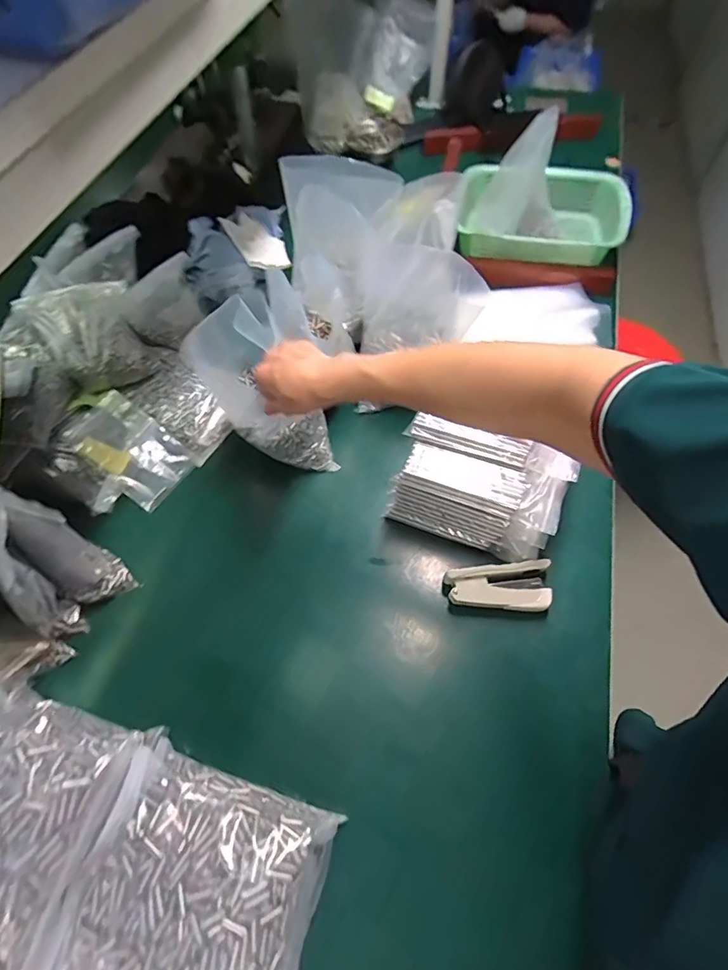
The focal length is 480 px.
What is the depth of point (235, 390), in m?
0.594
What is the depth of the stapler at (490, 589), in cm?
56.5
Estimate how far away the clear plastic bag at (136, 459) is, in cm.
66.5
